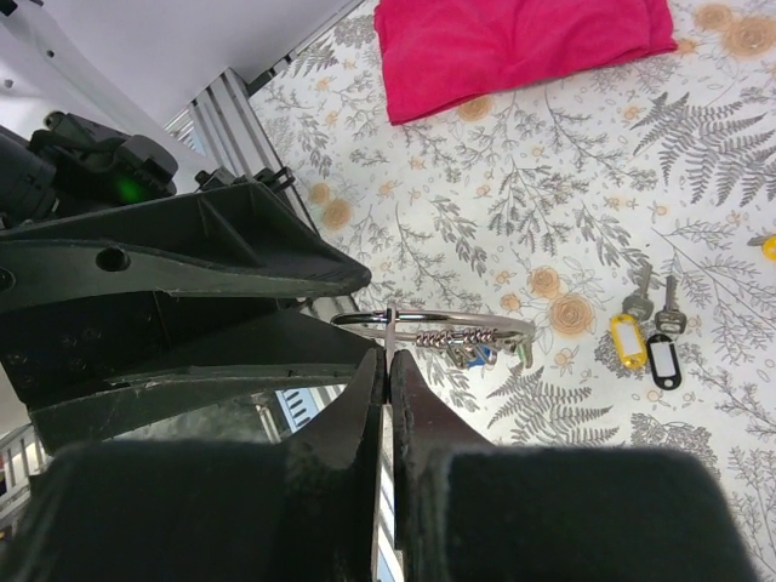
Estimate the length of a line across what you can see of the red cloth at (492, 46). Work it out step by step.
Physical size ≈ 30.5 cm
Edges: (382, 63), (672, 20)
Apparent size = √((672 - 382)² + (63 - 20)²) = 293 px
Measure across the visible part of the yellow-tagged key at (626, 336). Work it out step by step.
Physical size ≈ 4.9 cm
Edges: (620, 314), (636, 368)
Apparent size = √((636 - 620)² + (368 - 314)²) = 56 px
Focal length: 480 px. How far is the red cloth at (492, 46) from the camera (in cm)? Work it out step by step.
Distance from the camera = focal length · physical size / apparent size = 480 · 30.5 / 293 = 50.0 cm
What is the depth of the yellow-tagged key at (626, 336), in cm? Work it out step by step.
Distance from the camera = focal length · physical size / apparent size = 480 · 4.9 / 56 = 42.0 cm
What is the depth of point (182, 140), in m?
0.71
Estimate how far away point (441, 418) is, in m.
0.09
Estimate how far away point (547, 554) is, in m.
0.03
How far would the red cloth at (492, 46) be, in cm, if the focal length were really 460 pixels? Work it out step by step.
Distance from the camera = focal length · physical size / apparent size = 460 · 30.5 / 293 = 47.9 cm
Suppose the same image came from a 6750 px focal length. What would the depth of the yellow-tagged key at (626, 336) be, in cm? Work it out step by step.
Distance from the camera = focal length · physical size / apparent size = 6750 · 4.9 / 56 = 590.6 cm
